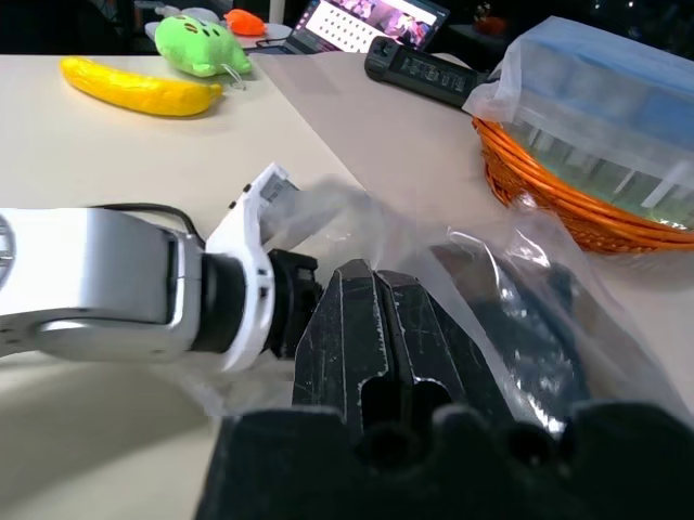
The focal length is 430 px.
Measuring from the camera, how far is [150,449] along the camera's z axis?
0.213m

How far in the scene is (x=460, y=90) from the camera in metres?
0.576

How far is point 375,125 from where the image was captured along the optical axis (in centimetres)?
51.7

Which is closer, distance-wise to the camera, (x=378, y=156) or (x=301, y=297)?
(x=301, y=297)

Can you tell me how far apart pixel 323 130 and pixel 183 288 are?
34.7 cm

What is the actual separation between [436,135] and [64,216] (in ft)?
1.513

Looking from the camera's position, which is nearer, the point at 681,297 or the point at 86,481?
the point at 86,481

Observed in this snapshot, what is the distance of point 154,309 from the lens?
0.535 ft

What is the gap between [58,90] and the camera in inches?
16.70

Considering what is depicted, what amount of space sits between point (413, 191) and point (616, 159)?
0.184 m

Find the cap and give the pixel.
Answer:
[511,315]

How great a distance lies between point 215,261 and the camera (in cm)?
19.0

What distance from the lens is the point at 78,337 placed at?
14.9 cm

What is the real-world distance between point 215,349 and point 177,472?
7.1 cm

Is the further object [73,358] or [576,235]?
[576,235]

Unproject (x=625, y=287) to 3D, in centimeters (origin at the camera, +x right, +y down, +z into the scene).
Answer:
(26.6, 2.8, 39.7)

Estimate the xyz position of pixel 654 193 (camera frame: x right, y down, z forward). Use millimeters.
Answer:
(283, -59, 383)

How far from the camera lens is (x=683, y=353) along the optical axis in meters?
0.351
